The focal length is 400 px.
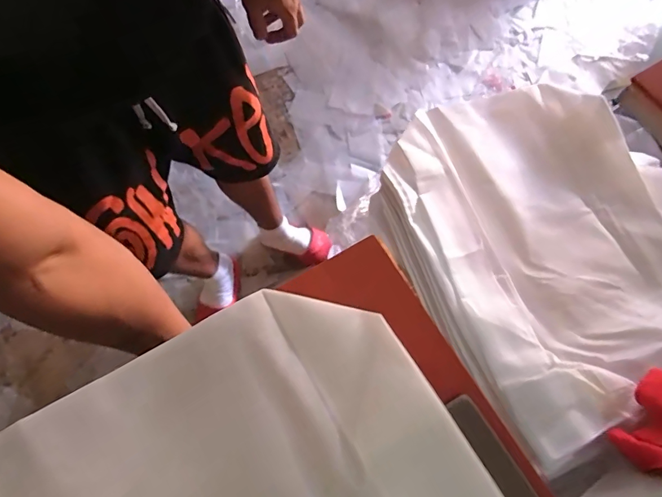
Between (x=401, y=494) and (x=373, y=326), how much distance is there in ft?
0.326

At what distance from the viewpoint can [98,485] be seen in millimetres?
244

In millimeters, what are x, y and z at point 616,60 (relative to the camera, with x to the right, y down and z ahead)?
(1115, -734, 1524)

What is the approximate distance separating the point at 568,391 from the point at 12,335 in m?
1.357

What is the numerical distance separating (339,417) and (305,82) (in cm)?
145.4

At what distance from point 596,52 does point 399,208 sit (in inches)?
62.84

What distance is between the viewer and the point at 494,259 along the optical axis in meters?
0.528

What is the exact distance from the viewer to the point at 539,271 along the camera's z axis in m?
0.529

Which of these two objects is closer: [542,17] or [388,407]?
[388,407]

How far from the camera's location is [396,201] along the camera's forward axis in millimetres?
559

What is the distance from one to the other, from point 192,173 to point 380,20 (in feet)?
3.125

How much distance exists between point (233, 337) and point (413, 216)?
0.339m

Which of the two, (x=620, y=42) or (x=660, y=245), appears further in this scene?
(x=620, y=42)

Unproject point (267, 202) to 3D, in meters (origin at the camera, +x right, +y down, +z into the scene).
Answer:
(-0.159, -0.118, 1.031)

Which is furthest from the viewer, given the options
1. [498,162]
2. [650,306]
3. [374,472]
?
[498,162]

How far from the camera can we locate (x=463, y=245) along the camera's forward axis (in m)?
0.529

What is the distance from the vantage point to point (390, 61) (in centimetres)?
151.4

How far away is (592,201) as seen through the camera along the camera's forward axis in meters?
0.583

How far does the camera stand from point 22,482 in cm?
24.6

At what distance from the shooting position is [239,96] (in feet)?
2.138

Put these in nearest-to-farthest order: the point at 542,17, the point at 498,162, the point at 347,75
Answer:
the point at 498,162, the point at 347,75, the point at 542,17

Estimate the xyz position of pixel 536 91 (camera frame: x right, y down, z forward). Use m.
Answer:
(0.334, -0.256, 0.639)
